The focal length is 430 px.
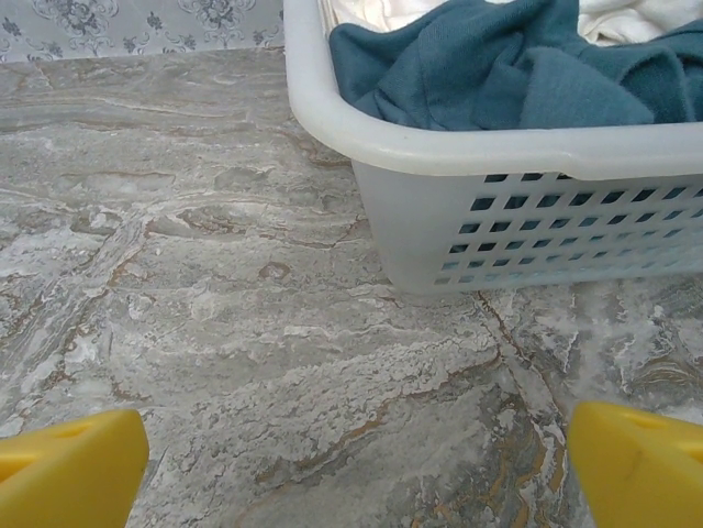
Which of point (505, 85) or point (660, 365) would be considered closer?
point (505, 85)

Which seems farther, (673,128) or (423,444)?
(423,444)

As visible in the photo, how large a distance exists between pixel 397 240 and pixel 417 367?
0.055 m

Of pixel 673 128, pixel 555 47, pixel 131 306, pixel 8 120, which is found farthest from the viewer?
pixel 8 120

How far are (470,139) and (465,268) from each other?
0.081 metres

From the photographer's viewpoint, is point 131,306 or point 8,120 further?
point 8,120

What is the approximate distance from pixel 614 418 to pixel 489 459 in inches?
3.21

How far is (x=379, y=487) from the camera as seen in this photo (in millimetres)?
144

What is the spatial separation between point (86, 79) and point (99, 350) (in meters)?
0.259

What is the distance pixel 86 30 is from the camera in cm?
36.8

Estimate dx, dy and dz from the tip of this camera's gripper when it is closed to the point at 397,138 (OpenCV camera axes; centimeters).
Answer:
(0.9, -6.4, 0.2)

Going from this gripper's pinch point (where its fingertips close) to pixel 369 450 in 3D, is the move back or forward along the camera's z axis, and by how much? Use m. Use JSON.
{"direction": "forward", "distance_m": 0.059}

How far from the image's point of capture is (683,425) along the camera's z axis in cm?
7.7

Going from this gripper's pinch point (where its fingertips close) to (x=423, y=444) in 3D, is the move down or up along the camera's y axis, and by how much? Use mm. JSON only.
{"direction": "down", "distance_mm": 30}

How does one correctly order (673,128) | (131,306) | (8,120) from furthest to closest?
1. (8,120)
2. (131,306)
3. (673,128)

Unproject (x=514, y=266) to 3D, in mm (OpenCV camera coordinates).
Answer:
(64, 1, 171)

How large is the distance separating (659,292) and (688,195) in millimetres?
91

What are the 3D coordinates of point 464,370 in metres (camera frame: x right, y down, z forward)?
(0.045, 0.043, 0.174)

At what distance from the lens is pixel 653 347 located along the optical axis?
0.182m

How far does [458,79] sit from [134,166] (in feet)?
0.669

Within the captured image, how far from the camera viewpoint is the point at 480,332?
18.5 cm

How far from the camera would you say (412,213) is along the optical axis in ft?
0.439

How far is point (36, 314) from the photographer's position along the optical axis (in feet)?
0.617

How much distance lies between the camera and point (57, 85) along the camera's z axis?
326 millimetres

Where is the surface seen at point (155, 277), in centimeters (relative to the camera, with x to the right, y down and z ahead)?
(-9.4, 0.6, 20.3)

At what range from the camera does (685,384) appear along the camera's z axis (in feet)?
0.560

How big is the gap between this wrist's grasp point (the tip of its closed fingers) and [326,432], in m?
0.069
